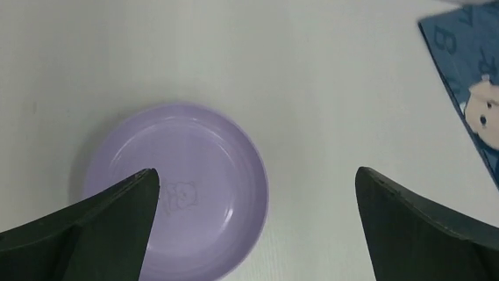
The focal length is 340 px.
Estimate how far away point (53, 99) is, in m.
0.357
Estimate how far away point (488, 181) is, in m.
0.592
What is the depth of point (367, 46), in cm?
54.5
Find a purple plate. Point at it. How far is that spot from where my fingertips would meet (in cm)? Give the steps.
Where the fingertips would meet: at (255, 176), depth ≈ 14.9 cm
Purple plate: at (210, 214), depth ≈ 39.6 cm
Ahead = object depth - fingertip depth = 39.6 - 14.9 = 24.7 cm
Right of the fingertips ≈ -5.0 cm
Down from the fingertips ≈ 7.6 cm
Distance = √(ahead² + right² + down²) = √(24.7² + (-5.0)² + 7.6²) = 26.3 cm
